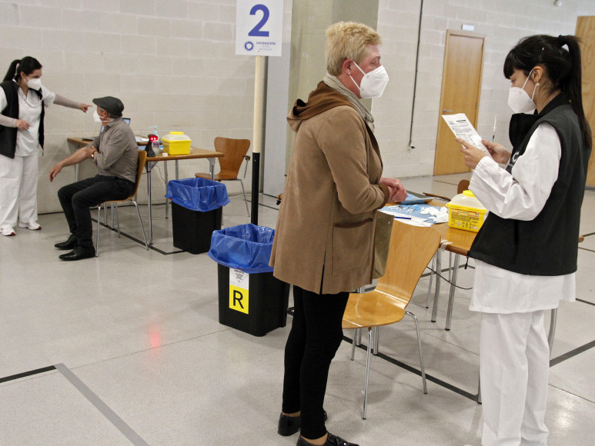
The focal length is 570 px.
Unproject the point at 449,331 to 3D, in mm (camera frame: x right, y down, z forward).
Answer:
(918, 659, 3474)

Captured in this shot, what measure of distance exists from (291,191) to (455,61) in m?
7.91

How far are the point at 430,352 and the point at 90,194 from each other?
2.83 metres

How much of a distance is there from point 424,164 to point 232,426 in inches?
289

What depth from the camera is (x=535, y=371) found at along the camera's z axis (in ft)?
6.85

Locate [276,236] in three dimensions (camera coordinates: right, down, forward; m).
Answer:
(-0.08, 0.05, 2.10)

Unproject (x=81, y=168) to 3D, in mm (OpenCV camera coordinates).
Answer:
(-2221, -559, 5893)

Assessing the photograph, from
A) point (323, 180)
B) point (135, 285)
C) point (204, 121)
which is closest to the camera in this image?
point (323, 180)

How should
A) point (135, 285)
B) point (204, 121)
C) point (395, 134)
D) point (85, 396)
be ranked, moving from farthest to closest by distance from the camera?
point (395, 134)
point (204, 121)
point (135, 285)
point (85, 396)

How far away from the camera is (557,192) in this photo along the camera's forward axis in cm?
184

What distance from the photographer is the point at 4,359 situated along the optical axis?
112 inches

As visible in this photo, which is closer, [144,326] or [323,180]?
[323,180]

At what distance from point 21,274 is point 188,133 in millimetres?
2924

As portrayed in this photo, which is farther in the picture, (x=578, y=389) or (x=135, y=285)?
(x=135, y=285)

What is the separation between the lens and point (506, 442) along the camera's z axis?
207 centimetres

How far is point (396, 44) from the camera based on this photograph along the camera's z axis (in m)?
8.13

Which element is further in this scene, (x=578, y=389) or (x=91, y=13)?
(x=91, y=13)

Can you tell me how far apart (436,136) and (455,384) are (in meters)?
6.83

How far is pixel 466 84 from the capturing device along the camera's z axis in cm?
940

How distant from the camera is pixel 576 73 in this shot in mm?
1870

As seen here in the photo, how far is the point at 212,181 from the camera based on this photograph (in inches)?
191

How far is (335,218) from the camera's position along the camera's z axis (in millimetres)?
1922

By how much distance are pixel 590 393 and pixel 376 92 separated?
1.91 metres
